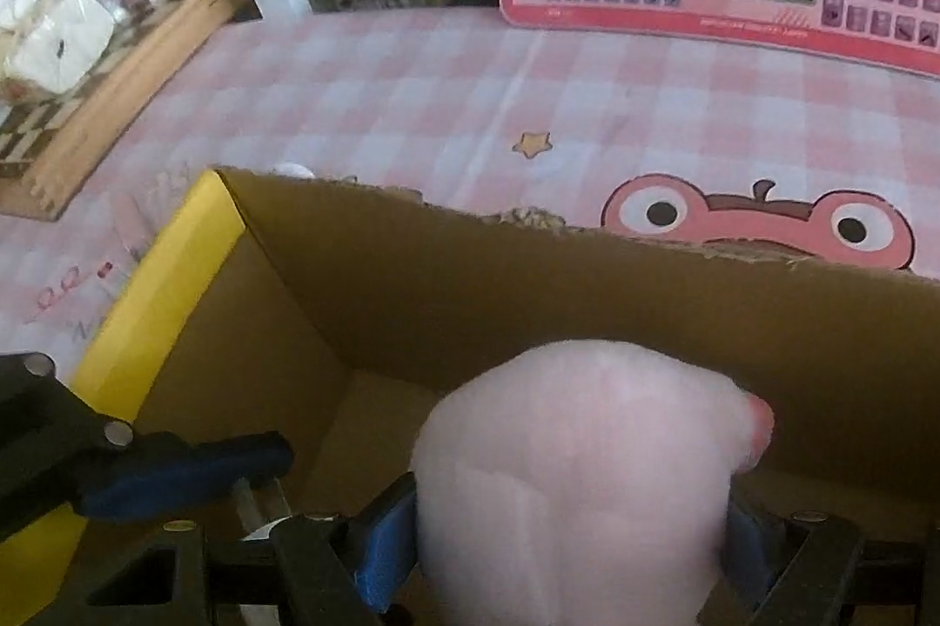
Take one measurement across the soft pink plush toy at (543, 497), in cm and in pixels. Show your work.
Physical span ≈ 5.9 cm
Opposite edges: (413, 455), (718, 554)
Apparent span = √((718 − 413)² + (554 − 455)²) = 321 px
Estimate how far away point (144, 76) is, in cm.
41.0
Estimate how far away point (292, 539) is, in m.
0.084
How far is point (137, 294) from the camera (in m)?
0.146
